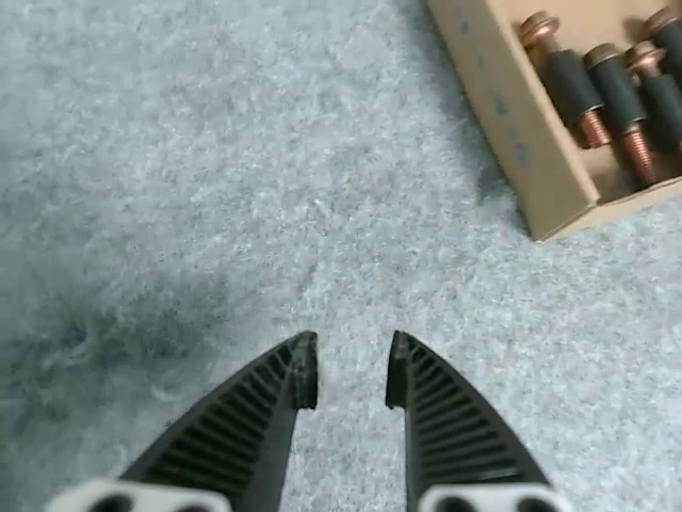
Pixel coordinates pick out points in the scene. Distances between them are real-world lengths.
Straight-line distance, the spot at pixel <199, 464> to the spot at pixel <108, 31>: 9.6 in.
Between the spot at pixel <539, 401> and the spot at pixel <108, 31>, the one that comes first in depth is the spot at pixel <539, 401>.
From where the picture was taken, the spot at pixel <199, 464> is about 3.2 in away.
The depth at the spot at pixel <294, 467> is 7.6 in.
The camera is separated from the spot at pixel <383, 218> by 8.8 in.
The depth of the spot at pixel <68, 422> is 7.5 in.
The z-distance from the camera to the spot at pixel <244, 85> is 9.5 in.
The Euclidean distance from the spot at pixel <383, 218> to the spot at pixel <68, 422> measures 6.1 in.
